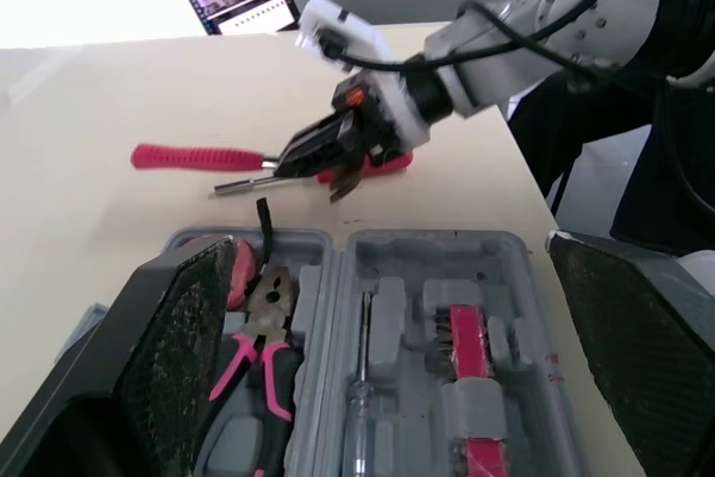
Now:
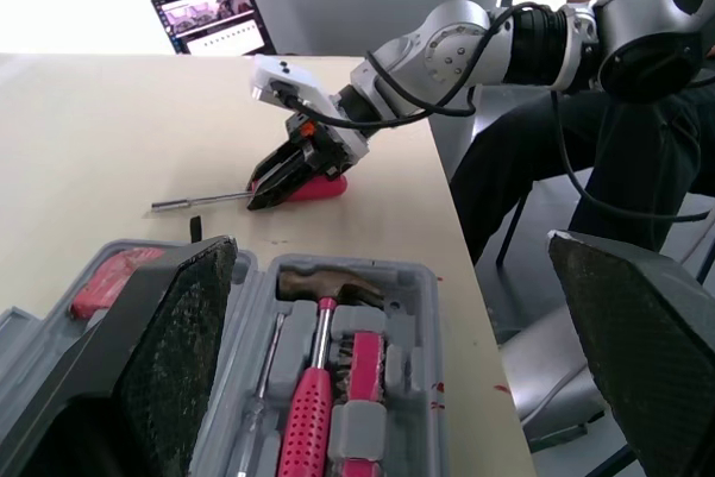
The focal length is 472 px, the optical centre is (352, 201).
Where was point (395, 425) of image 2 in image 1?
[509, 400]
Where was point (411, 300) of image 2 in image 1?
[499, 269]
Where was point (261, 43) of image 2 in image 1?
[291, 19]
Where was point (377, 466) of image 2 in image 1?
[503, 445]
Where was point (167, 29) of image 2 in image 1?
[197, 11]
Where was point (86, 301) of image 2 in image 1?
hidden
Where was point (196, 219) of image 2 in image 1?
[262, 201]
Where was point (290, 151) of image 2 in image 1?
moved
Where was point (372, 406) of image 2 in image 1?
[486, 382]
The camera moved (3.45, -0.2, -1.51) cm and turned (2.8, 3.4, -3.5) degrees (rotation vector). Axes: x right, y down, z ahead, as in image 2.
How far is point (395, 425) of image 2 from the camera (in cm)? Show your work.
In image 1: (509, 400)
Lens distortion: small
Corrected for the turn = (509, 400) rotated by (-2.8, -3.4, 3.5) degrees = (469, 433)
Shift in x = 469 - 395 = 74 px
Pixels from centre = 469 - 352 = 117 px
Depth = (focal length * move right - pixels from centre * move ahead) / shift = (472 * 3.45 - 117 * (-1.51)) / 74 = (1628.4 - (-176.67)) / 74 = 1805.07 / 74 = 24.4 cm
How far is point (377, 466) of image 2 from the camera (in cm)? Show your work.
In image 1: (503, 445)
Lens distortion: small
Corrected for the turn = (503, 445) rotated by (-2.8, -3.4, 3.5) degrees = (460, 479)
Shift in x = 460 - 377 = 83 px
Pixels from centre = 460 - 352 = 108 px
Depth = (focal length * move right - pixels from centre * move ahead) / shift = (472 * 3.45 - 108 * (-1.51)) / 83 = (1628.4 - (-163.08)) / 83 = 1791.48 / 83 = 21.6 cm
